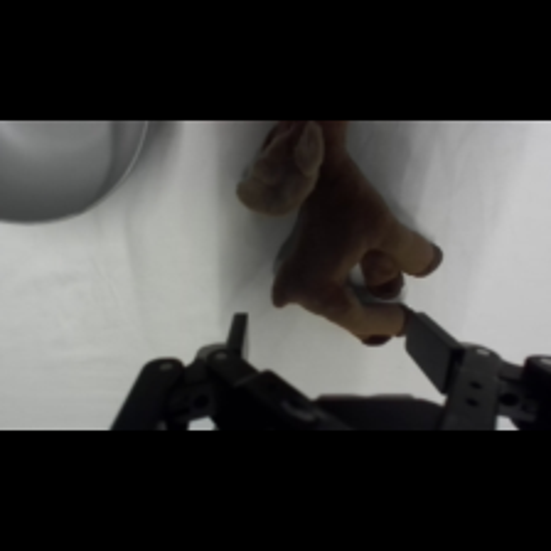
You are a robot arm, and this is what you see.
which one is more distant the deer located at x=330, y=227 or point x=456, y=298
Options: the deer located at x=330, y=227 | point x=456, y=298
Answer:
point x=456, y=298
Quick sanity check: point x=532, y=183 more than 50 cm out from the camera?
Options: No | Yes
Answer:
No
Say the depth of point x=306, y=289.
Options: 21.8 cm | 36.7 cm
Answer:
21.8 cm
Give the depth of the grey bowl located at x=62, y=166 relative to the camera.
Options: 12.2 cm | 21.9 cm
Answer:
21.9 cm
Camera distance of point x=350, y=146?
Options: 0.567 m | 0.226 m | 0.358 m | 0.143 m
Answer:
0.226 m
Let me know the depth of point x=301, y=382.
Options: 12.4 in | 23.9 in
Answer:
12.4 in
